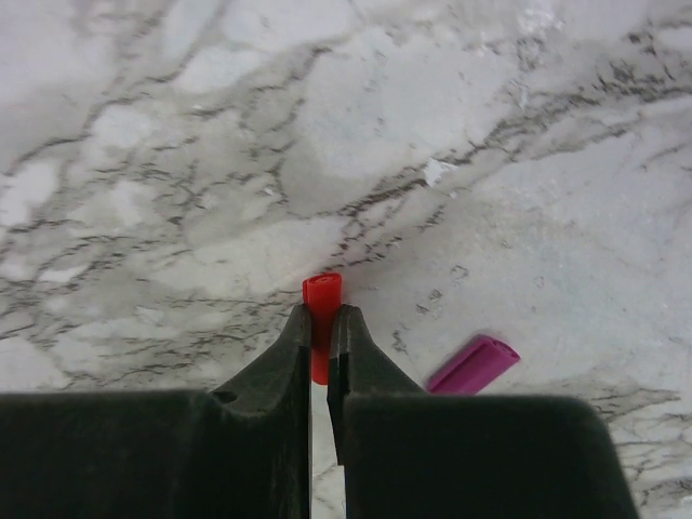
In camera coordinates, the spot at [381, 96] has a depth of 5.2 inches.
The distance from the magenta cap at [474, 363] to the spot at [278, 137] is 4.2 inches.
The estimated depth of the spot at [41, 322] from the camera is 6.8 inches.
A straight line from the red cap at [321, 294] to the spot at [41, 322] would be 4.9 inches long.
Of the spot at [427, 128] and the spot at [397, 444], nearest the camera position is the spot at [397, 444].
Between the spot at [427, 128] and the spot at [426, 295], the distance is 2.3 inches.
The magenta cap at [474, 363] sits 6.2 inches from the camera.
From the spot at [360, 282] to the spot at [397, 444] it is 4.9 inches.
